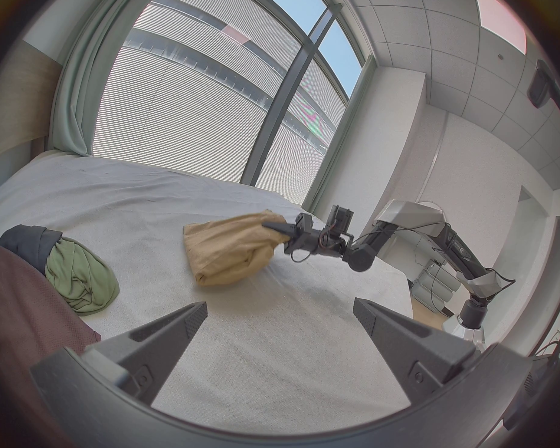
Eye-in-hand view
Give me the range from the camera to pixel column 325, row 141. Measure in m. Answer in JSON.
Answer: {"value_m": 1.90}
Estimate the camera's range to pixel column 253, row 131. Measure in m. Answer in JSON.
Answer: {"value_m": 1.33}
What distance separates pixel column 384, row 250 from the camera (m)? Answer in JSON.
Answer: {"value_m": 2.24}
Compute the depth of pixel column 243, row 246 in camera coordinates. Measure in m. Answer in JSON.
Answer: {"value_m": 0.28}
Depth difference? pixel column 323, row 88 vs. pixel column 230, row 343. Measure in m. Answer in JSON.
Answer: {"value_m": 1.29}
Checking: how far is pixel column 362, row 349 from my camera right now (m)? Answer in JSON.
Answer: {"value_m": 0.26}
